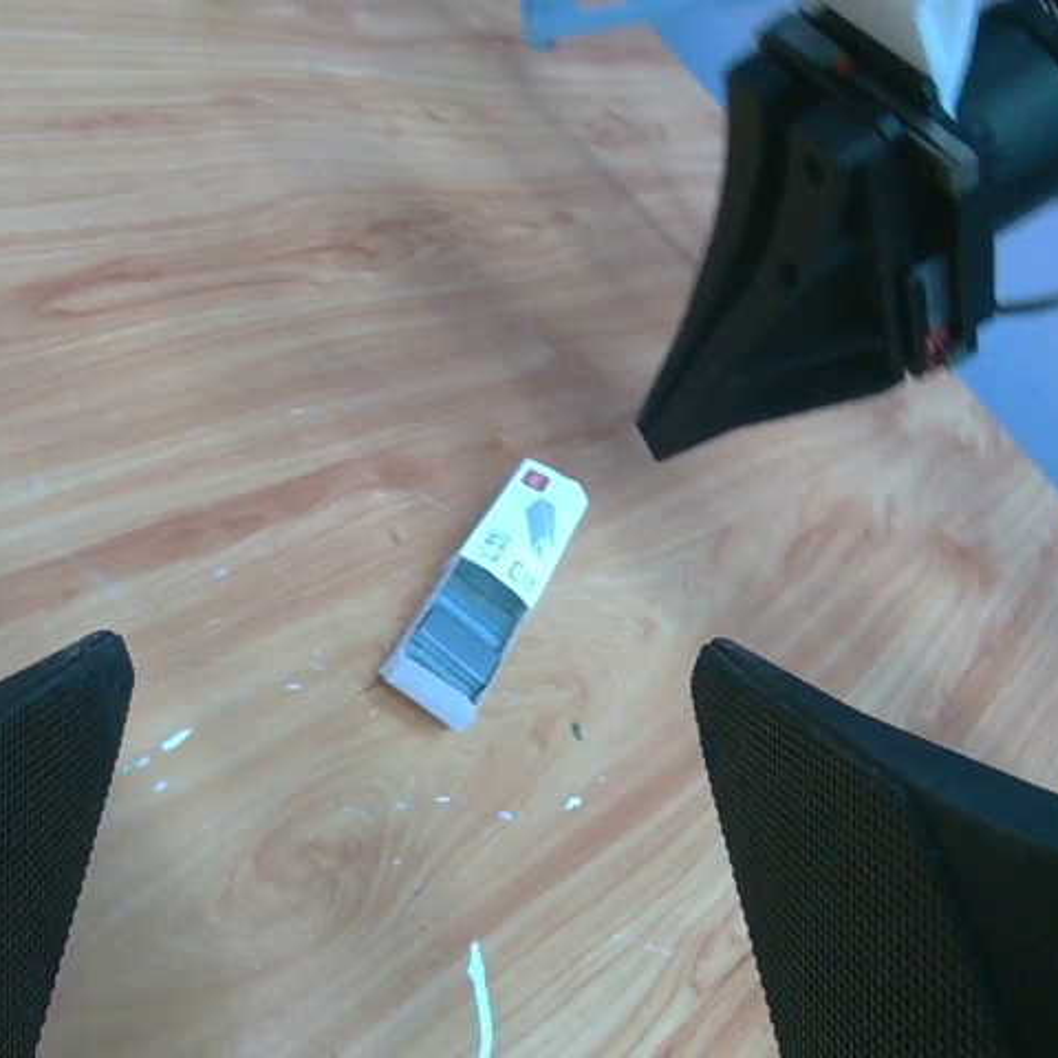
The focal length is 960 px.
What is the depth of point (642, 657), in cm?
34.7
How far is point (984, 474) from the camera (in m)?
0.56
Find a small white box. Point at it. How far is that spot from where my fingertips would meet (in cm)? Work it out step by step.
Where the fingertips would meet: pixel (409, 657), depth ~ 14.9 cm
Small white box: pixel (457, 640), depth ~ 29.1 cm
Forward = object depth - fingertip depth = 29.1 - 14.9 = 14.2 cm
Right of the fingertips ~ 1.4 cm
Down from the fingertips ~ 1.3 cm
Distance = sqrt(forward**2 + right**2 + down**2) = sqrt(14.2**2 + 1.4**2 + 1.3**2) = 14.3 cm
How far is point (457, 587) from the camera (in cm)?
30.2
